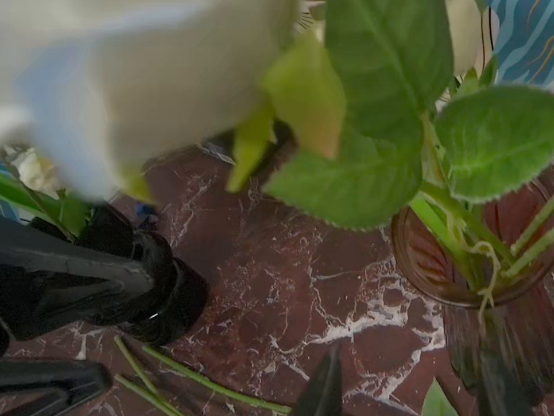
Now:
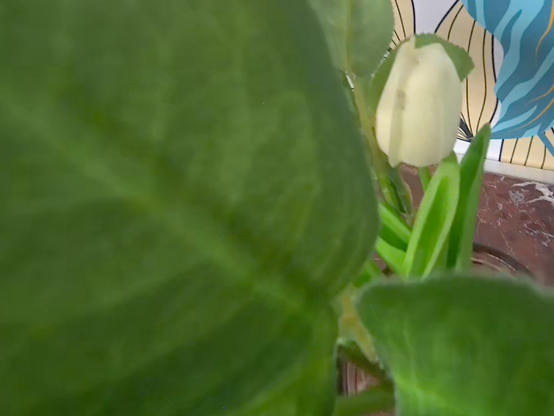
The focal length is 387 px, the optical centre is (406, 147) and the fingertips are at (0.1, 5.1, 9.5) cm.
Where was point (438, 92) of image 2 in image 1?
[468, 18]
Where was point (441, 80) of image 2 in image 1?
[468, 9]
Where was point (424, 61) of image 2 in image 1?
out of view
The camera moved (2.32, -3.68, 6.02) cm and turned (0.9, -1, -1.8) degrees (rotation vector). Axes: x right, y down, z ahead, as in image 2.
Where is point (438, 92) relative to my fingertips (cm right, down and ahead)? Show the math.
Match in image 1: (468, 18)
Lens distortion: small, but non-square pixels can throw off triangulation
Estimated depth ≈ 12.8 cm
Right of the camera = (x − centre x) × depth / focal length = (438 − 406) × 12.8 / 387 = 1.1 cm
Down from the camera = (y − centre y) × depth / focal length = (92 − 147) × 12.8 / 387 = -1.8 cm
From the fingertips = (right, down, depth) − fingertips = (1.1, -1.8, 12.8) − (0.1, 5.1, 9.5) = (1.0, -6.9, 3.3) cm
Would the fingertips close on that exact spot? no
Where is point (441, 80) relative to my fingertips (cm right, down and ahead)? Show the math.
Match in image 1: (468, 9)
Lens distortion: small, but non-square pixels can throw off triangulation
Estimated depth ≈ 12.8 cm
Right of the camera = (x − centre x) × depth / focal length = (441 − 406) × 12.8 / 387 = 1.2 cm
Down from the camera = (y − centre y) × depth / focal length = (80 − 147) × 12.8 / 387 = -2.2 cm
From the fingertips = (right, down, depth) − fingertips = (1.2, -2.2, 12.8) − (0.1, 5.1, 9.5) = (1.1, -7.3, 3.3) cm
Would the fingertips close on that exact spot? no
